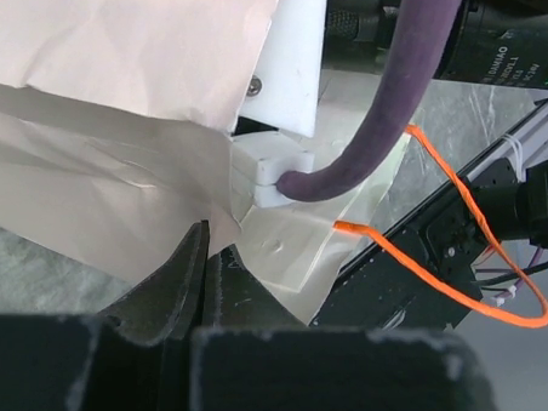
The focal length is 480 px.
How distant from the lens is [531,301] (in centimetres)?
63.1

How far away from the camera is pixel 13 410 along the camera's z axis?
2.9 cm

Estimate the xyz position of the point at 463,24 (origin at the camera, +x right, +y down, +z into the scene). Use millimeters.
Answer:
(68, -65, 173)

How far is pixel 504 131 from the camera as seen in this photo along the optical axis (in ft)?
2.16

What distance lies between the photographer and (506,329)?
0.59m

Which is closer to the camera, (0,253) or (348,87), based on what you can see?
(348,87)

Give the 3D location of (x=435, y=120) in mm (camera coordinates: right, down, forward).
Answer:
(191, -101, 576)

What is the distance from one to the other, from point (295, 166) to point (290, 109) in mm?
20

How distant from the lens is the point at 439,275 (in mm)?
532

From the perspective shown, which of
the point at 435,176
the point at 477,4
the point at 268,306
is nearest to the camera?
the point at 268,306

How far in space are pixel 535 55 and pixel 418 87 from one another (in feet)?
0.43

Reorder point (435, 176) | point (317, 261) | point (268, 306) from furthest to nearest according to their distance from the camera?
point (435, 176), point (317, 261), point (268, 306)

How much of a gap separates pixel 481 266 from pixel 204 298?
557 millimetres

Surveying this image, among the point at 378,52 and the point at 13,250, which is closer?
the point at 378,52

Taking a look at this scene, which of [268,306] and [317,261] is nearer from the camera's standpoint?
[268,306]

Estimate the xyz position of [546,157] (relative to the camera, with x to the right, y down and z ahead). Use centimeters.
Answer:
(38.7, -7.0, 70.6)

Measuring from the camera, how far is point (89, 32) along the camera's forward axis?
112 millimetres

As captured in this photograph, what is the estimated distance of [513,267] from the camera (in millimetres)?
589

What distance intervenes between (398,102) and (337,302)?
0.39 m

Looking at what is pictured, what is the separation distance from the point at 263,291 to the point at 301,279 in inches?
4.15

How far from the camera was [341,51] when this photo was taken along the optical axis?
0.609ft

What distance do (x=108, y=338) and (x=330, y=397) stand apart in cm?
1.8

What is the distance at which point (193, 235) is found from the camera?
0.13 m
